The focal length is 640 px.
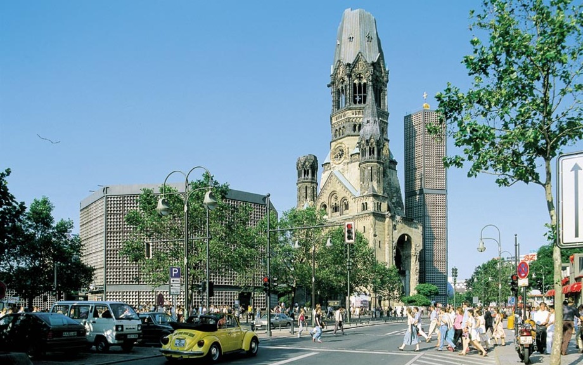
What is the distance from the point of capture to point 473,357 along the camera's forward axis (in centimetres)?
2297

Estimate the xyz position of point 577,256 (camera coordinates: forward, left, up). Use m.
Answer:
(16.77, -7.50, -1.94)

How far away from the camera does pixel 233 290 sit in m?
74.6

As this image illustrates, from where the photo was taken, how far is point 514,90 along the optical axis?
1650 cm

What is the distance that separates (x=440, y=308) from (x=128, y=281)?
48246mm

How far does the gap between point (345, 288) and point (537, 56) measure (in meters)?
58.2

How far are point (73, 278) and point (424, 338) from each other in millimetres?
40806

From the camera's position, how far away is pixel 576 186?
5.59m

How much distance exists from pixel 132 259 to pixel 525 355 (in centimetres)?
3563

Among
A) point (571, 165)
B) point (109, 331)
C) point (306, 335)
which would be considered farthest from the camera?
point (306, 335)

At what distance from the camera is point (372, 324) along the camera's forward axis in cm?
6362

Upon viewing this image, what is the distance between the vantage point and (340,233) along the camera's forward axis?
73000mm

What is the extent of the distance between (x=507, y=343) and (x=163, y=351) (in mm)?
18481

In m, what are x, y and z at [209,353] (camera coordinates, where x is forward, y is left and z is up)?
(19.98, 2.56, -5.35)

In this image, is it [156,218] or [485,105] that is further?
[156,218]

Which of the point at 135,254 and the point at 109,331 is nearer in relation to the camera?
the point at 109,331

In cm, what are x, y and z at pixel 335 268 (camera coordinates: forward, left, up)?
(6894, -475, -929)

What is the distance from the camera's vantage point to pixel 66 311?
81.8ft

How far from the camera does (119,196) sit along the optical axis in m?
72.1

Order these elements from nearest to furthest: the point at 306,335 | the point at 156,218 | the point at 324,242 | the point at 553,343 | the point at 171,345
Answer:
the point at 553,343, the point at 171,345, the point at 306,335, the point at 156,218, the point at 324,242

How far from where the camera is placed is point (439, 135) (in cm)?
1822

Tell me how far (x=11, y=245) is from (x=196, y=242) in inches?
1094

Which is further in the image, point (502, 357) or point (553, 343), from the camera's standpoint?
point (502, 357)
